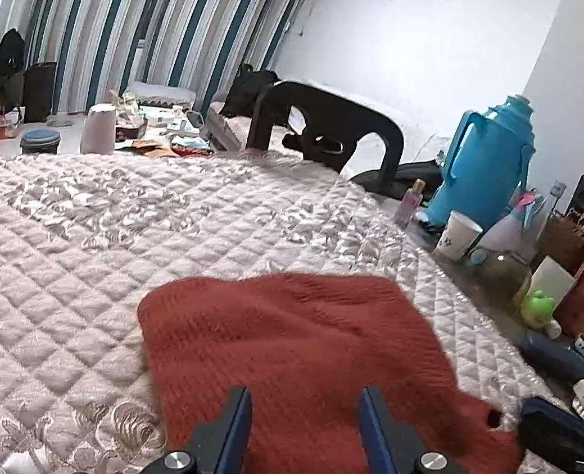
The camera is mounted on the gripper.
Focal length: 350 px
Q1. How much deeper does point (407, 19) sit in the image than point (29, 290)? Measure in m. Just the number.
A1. 2.19

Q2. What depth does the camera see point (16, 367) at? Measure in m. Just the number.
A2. 0.16

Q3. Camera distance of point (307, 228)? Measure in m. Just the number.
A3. 0.47

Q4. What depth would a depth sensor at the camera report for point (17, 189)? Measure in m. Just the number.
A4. 0.33

